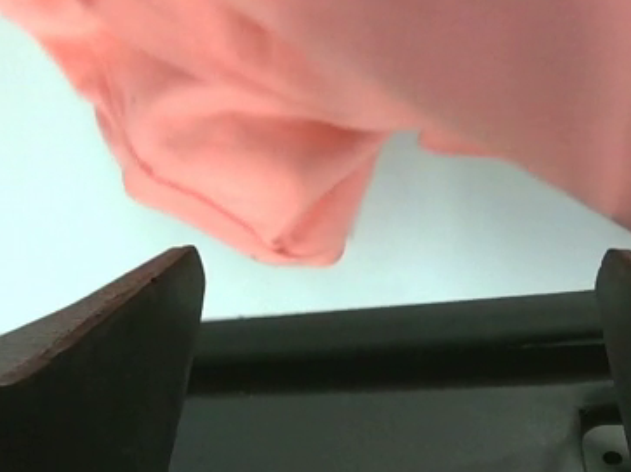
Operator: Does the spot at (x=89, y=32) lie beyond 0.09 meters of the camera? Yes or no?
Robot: yes
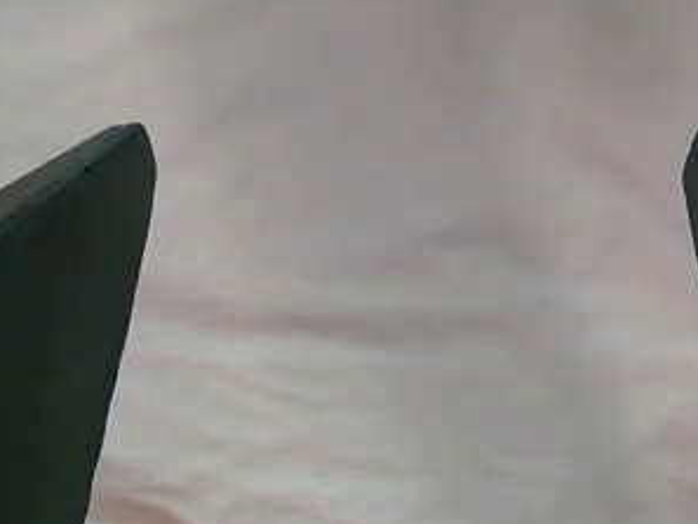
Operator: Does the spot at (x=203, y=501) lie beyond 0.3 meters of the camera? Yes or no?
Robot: yes
